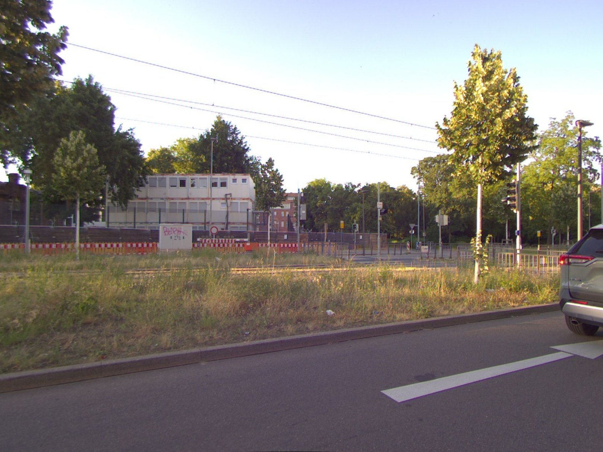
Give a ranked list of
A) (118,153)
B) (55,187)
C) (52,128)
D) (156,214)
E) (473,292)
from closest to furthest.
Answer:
1. (473,292)
2. (55,187)
3. (52,128)
4. (118,153)
5. (156,214)

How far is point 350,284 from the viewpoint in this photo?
27.4 feet

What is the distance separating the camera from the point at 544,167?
63.6 metres

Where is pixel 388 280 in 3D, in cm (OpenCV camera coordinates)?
(198, 119, 852)

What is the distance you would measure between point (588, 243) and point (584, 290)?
61cm

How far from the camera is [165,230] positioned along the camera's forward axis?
2549cm

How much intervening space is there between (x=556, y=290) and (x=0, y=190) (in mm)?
63893

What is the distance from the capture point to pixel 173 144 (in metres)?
70.4

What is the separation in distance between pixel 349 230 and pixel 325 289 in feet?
136

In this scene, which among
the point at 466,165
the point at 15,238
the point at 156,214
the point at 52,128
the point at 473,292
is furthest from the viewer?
the point at 156,214

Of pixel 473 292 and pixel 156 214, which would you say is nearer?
pixel 473 292

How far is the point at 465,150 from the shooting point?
9.66 metres

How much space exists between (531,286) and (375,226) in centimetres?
4378

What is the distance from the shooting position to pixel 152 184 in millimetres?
44001

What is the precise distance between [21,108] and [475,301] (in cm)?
808

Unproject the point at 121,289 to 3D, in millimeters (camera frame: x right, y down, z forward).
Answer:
(-3903, 1324, 7947)

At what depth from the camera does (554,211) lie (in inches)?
1404

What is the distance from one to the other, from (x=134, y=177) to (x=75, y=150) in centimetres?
2303

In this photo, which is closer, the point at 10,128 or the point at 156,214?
the point at 10,128

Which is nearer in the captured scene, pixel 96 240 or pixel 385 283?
pixel 385 283

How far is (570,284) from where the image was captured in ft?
16.3

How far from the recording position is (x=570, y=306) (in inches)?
195

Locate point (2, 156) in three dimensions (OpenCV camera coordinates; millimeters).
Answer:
(-30266, -6767, 36904)
